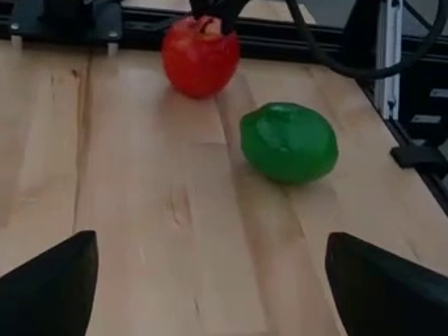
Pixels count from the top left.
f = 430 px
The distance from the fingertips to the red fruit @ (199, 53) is 334mm.
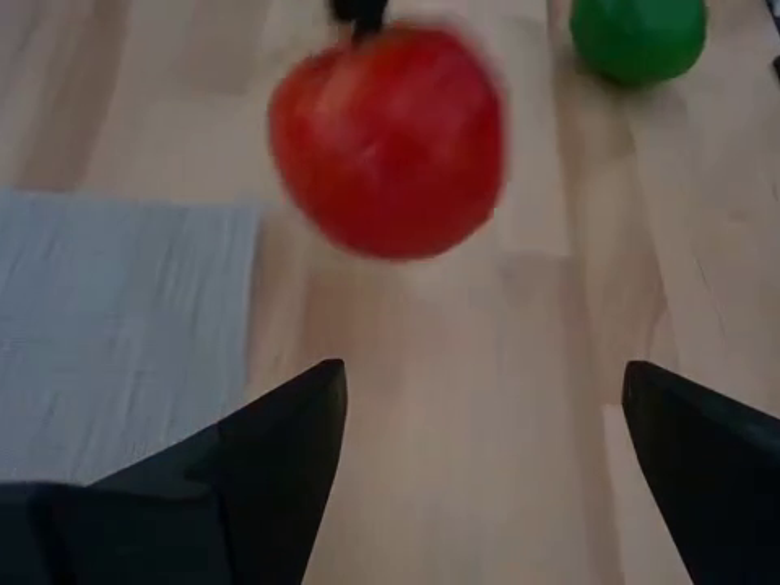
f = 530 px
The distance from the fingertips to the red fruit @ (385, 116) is 84mm.
